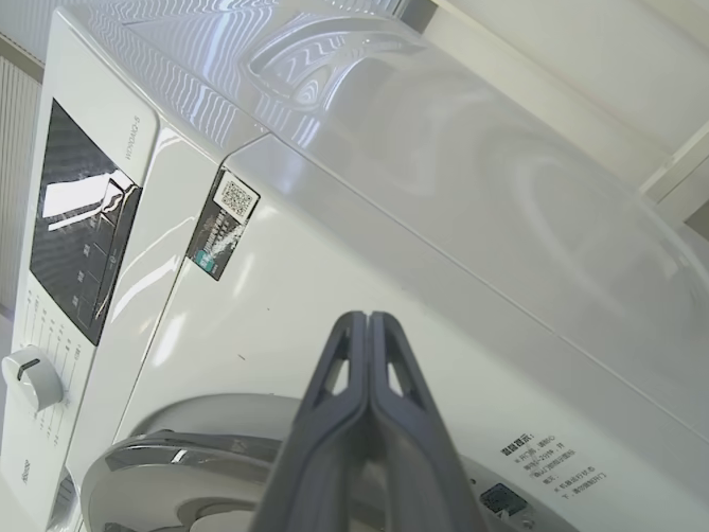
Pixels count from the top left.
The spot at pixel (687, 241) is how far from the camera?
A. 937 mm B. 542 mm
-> B. 542 mm
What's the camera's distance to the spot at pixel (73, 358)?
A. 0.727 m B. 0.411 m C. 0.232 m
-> B. 0.411 m
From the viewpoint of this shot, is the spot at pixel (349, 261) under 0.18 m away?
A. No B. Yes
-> A. No
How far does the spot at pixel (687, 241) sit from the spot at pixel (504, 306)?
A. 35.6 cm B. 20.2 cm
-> A. 35.6 cm
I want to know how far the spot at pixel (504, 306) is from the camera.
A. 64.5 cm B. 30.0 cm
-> B. 30.0 cm
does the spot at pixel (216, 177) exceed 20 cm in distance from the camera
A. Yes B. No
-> A. Yes
